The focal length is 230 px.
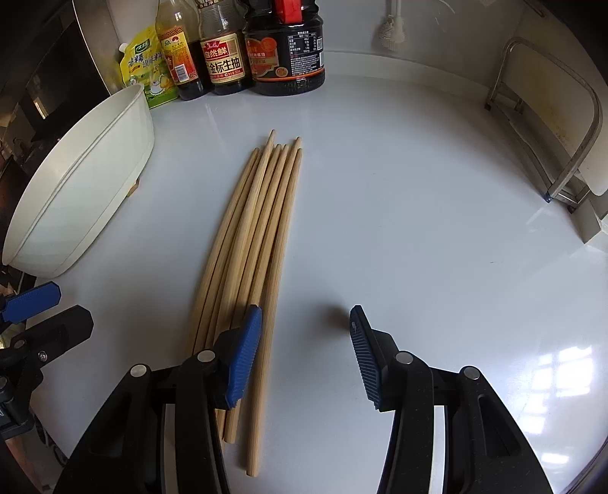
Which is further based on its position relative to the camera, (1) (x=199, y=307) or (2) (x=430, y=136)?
(2) (x=430, y=136)

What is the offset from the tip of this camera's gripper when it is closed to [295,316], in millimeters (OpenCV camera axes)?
(-7, -4, 2)

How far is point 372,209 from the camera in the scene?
0.524 feet

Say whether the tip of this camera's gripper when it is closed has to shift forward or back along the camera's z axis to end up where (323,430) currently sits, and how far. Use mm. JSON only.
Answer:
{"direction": "back", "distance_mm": 28}

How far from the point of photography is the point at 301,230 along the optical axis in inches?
6.11

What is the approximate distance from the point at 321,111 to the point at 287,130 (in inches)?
2.10

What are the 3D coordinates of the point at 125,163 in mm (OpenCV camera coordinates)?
(-171, -91, 159)

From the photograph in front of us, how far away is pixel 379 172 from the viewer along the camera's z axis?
0.18m

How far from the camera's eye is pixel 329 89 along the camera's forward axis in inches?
9.94

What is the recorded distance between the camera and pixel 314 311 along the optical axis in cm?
13.1

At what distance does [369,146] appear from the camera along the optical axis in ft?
0.63

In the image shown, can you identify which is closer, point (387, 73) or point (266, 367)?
point (266, 367)

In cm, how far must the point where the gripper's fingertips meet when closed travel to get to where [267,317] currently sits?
2.3

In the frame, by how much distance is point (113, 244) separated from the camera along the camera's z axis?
0.16 m

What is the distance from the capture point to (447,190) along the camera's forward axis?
0.544 feet

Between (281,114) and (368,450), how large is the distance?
0.998 feet

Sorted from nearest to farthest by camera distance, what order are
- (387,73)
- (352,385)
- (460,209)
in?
(352,385), (460,209), (387,73)

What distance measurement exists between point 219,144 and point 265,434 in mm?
248

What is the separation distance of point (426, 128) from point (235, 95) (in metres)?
0.26

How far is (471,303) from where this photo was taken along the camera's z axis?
12.5 cm

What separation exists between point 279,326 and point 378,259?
2.89 inches

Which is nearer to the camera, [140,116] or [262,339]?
[262,339]

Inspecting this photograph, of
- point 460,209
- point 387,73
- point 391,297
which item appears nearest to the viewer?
point 391,297

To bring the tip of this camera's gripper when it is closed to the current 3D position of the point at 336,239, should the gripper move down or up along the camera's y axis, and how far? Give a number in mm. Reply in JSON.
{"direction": "up", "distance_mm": 49}

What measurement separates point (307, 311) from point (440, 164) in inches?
7.03

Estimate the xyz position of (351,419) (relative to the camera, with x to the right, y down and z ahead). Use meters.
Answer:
(0.025, 0.087, 0.103)

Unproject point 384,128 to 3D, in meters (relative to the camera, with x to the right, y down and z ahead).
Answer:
(0.082, -0.135, 0.204)
